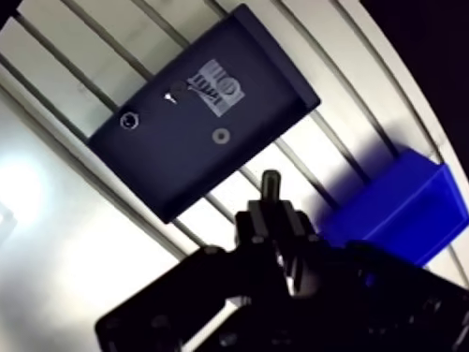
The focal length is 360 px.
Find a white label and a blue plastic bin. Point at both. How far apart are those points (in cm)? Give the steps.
White label: pixel (213, 84), depth: about 35.6 cm
Blue plastic bin: pixel (418, 228), depth: about 40.1 cm
Offset across the image: about 31.0 cm
Depth offset = 40.1 - 35.6 = 4.5 cm
Distance = sqrt(offset across the image^2 + depth offset^2) = sqrt(31.0^2 + 4.5^2) = 31.3 cm
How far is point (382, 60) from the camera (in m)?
0.35
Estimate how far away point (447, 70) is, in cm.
123.3
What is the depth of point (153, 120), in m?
0.37
